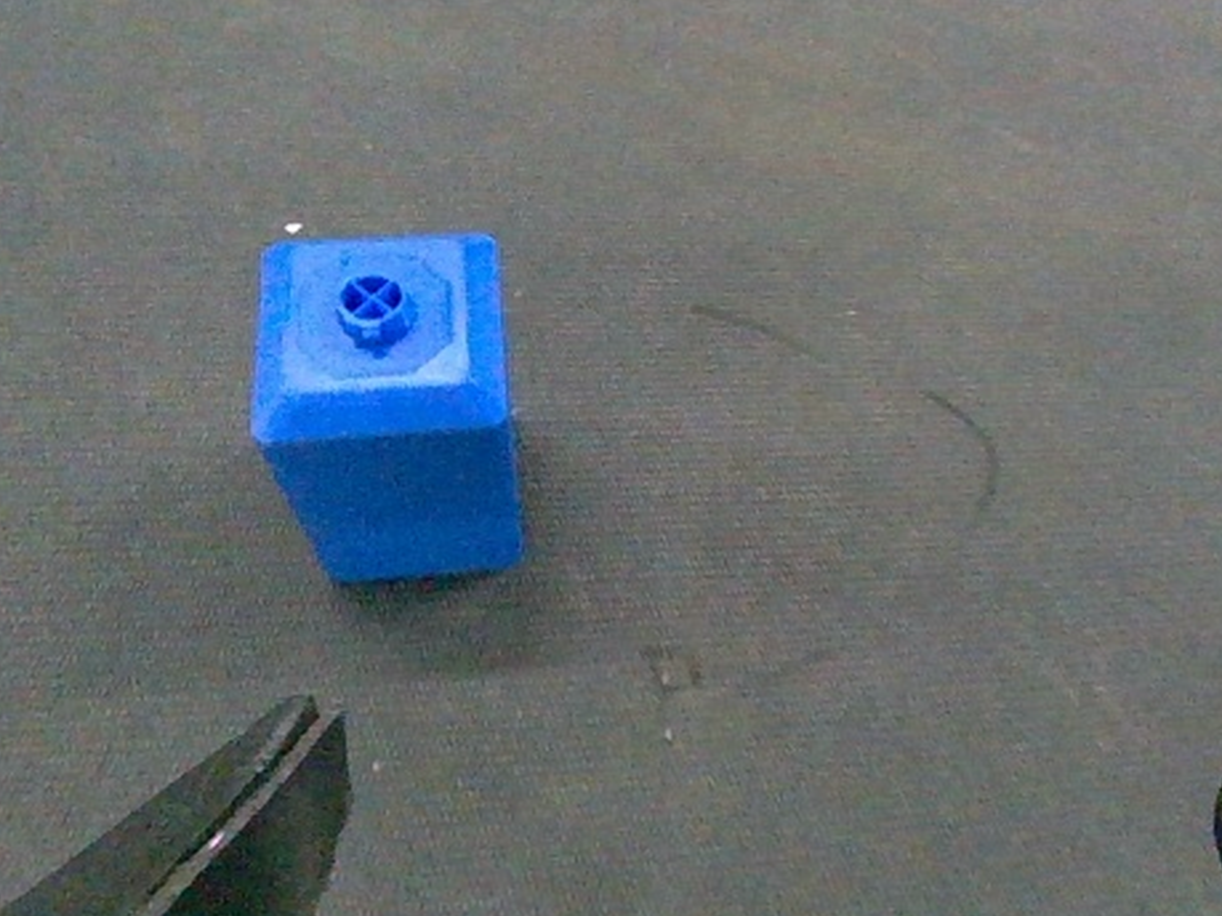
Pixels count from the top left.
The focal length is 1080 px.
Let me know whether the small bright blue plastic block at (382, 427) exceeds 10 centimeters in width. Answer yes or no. No
